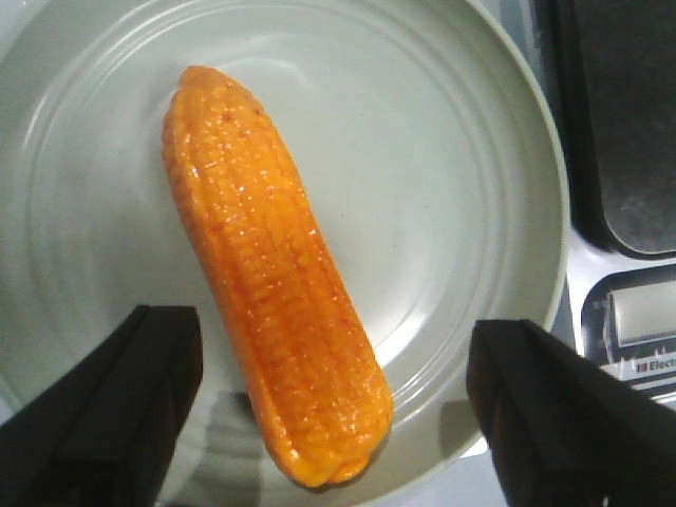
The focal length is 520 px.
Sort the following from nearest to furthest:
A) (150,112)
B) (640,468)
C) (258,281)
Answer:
(640,468) → (258,281) → (150,112)

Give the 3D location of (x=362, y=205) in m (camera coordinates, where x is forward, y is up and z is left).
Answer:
(0.197, 0.009, -0.009)

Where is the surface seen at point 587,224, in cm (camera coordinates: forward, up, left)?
(18.8, 0.2, -9.0)

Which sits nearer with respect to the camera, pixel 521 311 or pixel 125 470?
pixel 125 470

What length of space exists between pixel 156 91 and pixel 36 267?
7.1 cm

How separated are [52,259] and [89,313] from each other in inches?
0.83

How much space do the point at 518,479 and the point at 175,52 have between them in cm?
16.8

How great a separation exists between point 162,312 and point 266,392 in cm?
5.6

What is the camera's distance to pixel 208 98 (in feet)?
0.503

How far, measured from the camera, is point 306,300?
151 mm

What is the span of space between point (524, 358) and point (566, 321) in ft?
0.374

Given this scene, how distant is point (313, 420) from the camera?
14.8 centimetres

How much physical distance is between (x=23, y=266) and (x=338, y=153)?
0.111 m

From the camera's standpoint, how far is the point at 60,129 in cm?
17.0

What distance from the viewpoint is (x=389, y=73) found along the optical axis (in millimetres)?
200

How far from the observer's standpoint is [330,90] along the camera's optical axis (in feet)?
0.644

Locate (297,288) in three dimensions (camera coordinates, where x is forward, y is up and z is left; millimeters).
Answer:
(151, -17, 12)

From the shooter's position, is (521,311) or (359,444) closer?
(359,444)

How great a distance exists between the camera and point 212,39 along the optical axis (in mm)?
186

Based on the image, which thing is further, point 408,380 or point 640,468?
point 408,380

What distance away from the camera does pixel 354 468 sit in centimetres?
15.6

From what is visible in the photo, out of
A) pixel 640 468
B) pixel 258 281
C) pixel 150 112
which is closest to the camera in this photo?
pixel 640 468

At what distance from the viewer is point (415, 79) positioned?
0.662 ft
